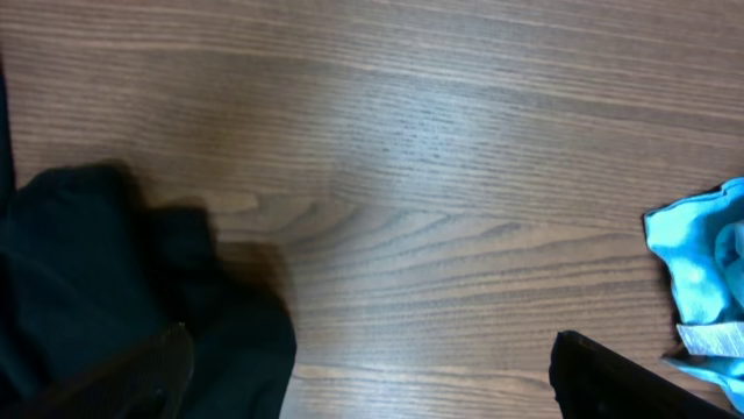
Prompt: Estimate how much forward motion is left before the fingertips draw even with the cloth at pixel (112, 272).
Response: 11.3 cm

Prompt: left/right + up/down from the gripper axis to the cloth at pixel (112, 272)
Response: Left: 15.5 cm and down: 6.0 cm

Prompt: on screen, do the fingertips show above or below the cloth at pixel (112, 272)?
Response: Below

